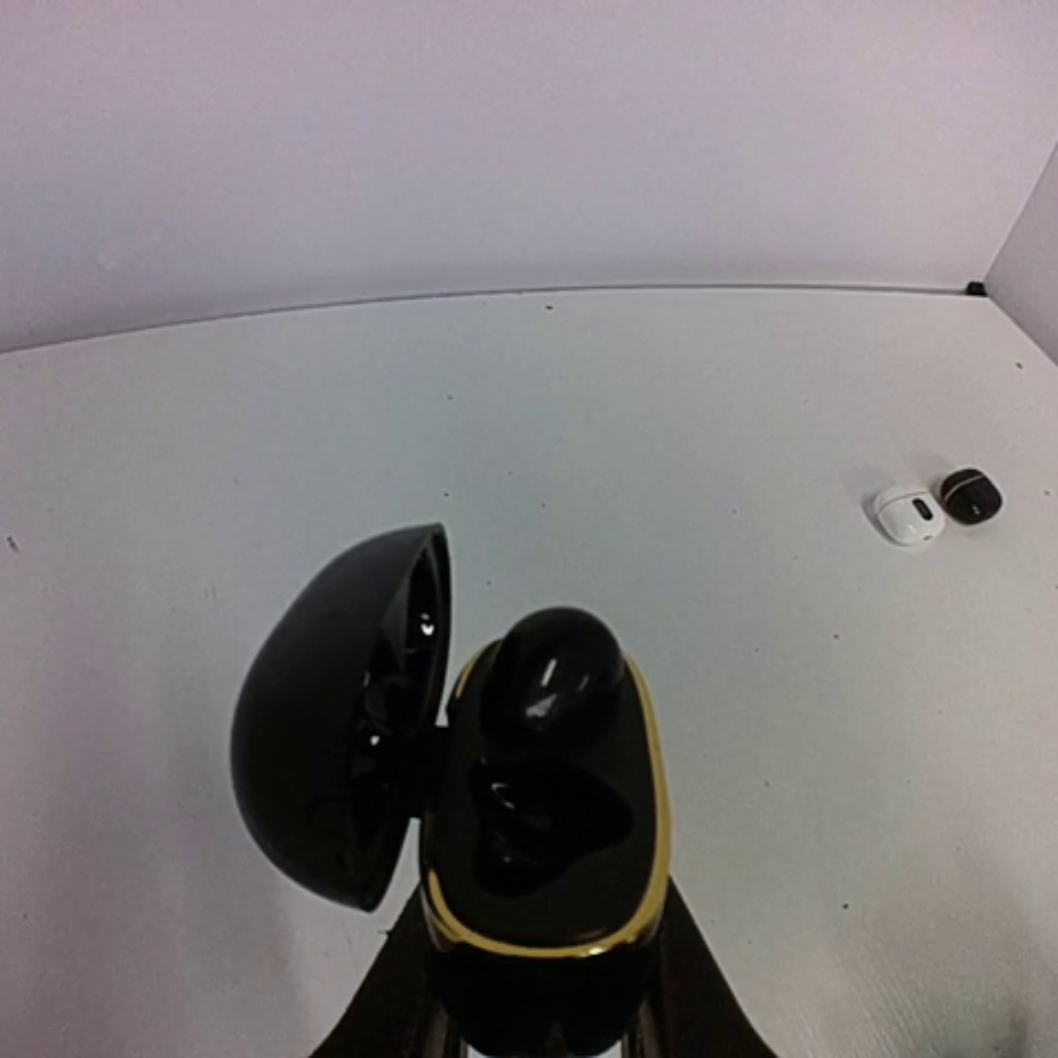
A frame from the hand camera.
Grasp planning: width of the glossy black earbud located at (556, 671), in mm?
16 mm

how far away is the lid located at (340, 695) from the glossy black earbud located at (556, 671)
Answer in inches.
1.0 in

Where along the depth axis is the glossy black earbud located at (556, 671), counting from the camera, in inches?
3.3 in

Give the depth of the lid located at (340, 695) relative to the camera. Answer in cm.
7.2 cm

